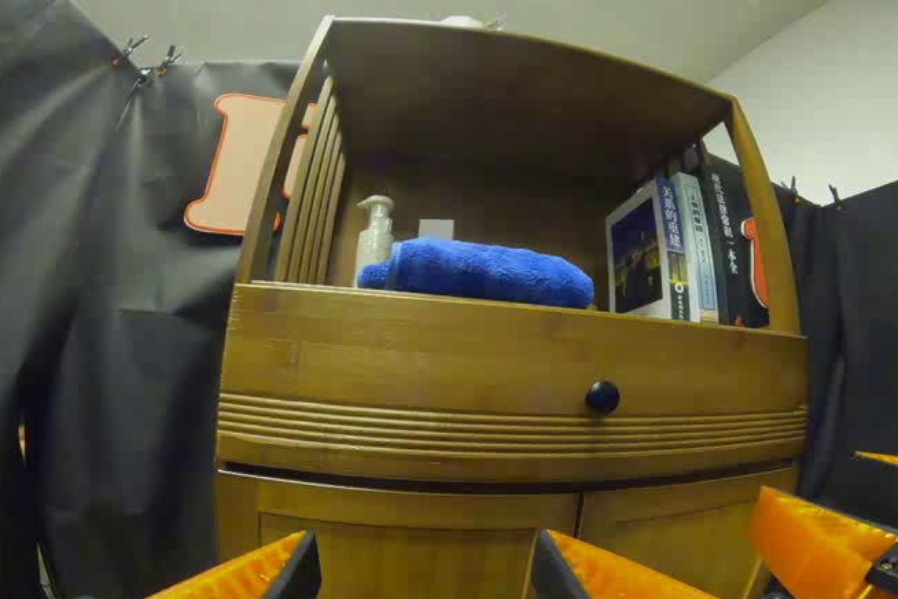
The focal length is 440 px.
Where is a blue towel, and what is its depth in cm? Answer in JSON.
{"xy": [478, 272], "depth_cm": 33.8}
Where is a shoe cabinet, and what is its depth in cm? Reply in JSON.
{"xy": [499, 385], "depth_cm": 29.4}
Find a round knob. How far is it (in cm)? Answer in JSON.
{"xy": [602, 396], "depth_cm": 28.8}
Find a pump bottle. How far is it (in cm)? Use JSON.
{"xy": [374, 236], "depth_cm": 55.8}
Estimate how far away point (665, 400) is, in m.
0.303
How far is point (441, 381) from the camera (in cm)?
29.1
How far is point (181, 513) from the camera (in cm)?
56.5
